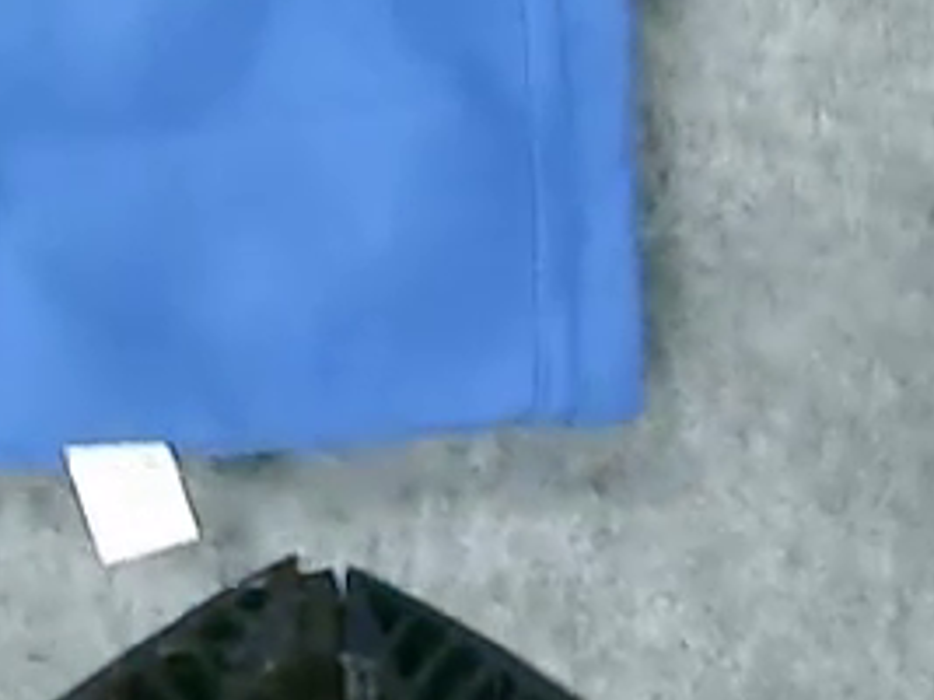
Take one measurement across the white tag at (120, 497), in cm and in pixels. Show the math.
Actual size ~ 1.7 cm
Edges: (82, 510), (182, 477)
Size in the image = sqrt((182 - 82)**2 + (510 - 477)**2) = 105 px
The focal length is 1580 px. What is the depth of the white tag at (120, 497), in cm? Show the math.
Depth = focal length * actual size / size in the image = 1580 * 1.7 / 105 = 25.6 cm
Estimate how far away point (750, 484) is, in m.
0.273
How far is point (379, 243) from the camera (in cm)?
23.7
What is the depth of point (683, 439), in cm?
27.0
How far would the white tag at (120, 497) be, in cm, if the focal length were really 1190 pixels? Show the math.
Depth = focal length * actual size / size in the image = 1190 * 1.7 / 105 = 19.3 cm
